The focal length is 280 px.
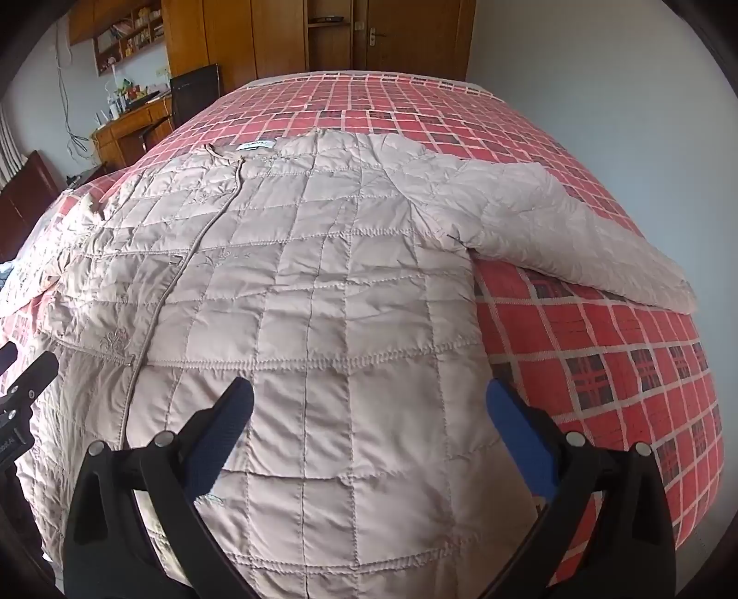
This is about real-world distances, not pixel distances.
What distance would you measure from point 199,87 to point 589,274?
8.030 ft

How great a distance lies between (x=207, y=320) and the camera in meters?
0.167

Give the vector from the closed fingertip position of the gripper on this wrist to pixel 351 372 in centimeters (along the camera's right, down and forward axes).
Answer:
(-1.0, 0.3, 1.8)

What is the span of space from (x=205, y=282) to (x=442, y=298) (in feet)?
0.567

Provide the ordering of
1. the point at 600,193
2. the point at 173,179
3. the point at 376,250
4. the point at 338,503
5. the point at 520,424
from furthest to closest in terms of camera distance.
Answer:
the point at 600,193
the point at 173,179
the point at 376,250
the point at 338,503
the point at 520,424

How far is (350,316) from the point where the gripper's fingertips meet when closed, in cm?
4.9

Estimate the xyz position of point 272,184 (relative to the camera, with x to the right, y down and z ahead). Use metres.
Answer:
(-0.104, -0.123, 0.273)

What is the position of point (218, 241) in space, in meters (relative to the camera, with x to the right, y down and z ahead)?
(-0.131, -0.049, 0.217)

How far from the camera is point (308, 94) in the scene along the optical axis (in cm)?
57.6

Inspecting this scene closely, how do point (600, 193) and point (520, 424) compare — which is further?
point (600, 193)

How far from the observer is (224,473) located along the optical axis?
11.0cm

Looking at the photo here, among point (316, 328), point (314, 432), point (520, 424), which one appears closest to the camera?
point (520, 424)

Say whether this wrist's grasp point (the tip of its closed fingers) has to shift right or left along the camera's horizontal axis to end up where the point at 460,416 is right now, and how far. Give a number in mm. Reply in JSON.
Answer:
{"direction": "right", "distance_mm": 45}

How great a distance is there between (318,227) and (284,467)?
0.583ft

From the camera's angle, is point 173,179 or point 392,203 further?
point 173,179

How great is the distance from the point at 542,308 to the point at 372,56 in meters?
2.852

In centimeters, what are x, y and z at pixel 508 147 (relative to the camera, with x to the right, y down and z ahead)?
(25.3, -27.3, 41.1)

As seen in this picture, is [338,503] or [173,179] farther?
[173,179]

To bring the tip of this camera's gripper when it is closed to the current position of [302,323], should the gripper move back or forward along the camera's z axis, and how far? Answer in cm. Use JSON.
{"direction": "forward", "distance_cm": 3.7}

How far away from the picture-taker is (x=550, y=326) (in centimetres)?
18.7

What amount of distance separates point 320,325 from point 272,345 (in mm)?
31

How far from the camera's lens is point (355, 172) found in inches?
11.12

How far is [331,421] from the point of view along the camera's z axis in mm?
131

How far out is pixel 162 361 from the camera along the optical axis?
5.78 inches

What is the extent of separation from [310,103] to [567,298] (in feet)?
2.010

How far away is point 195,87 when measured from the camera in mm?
1356

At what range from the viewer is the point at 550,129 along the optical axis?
1080 mm
